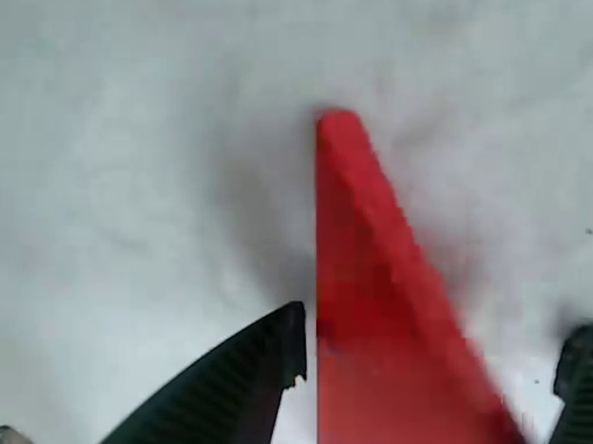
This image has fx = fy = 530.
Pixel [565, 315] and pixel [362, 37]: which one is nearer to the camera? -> Pixel [362, 37].
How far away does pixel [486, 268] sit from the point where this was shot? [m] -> 0.111m.
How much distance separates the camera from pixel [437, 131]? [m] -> 0.099m.
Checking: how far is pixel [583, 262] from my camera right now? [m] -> 0.106m.
